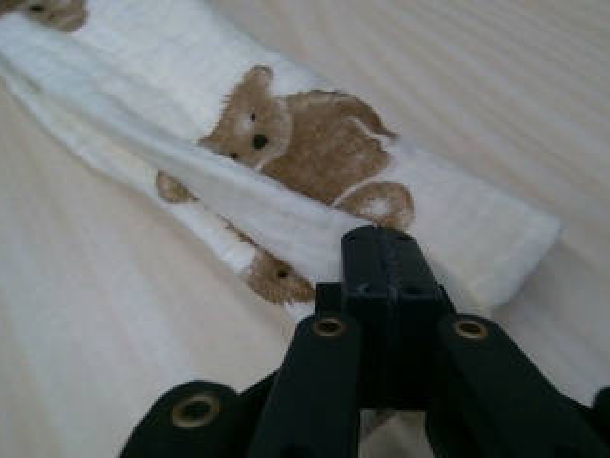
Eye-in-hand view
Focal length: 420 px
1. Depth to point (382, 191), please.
~11.5 centimetres
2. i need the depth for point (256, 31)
~17.7 centimetres
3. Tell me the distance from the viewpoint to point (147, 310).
~12.9 centimetres
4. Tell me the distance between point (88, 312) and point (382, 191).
~9.7 centimetres
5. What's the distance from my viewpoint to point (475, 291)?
~9.0 centimetres
